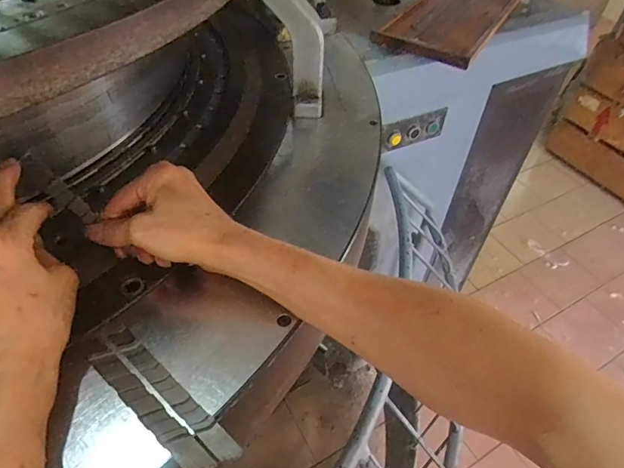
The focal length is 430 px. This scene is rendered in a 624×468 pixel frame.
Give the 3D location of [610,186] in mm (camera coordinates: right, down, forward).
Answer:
(1656, -267, 2337)

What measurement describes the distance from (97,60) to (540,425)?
360 mm

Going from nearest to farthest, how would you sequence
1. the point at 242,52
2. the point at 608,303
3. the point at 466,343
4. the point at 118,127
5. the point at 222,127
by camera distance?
the point at 466,343 → the point at 118,127 → the point at 222,127 → the point at 242,52 → the point at 608,303

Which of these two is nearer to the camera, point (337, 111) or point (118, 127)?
point (118, 127)

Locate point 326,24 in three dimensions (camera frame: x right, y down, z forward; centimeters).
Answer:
(2.6, -35.9, 73.5)

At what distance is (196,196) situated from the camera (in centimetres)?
35.4

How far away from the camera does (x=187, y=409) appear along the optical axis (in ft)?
0.980

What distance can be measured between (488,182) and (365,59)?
647 mm

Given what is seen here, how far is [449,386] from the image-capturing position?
290mm

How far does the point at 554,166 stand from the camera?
2.531m

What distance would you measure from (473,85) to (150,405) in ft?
2.584

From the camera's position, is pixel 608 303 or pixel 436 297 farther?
pixel 608 303

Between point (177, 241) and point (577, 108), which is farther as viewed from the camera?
point (577, 108)

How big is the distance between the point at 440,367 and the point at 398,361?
3.1 centimetres

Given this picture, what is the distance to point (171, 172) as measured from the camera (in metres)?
0.353

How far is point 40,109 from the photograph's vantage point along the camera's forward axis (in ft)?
1.214

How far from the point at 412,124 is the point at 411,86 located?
10.0 cm

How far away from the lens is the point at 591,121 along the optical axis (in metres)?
2.313

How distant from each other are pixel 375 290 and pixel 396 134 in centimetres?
55.9

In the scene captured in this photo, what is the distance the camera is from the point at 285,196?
64.9 cm

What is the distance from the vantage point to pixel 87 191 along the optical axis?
426mm

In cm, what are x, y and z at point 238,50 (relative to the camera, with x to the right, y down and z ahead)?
(-11.3, -28.3, 66.7)

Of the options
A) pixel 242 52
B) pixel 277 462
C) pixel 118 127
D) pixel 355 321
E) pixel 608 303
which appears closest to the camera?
pixel 355 321
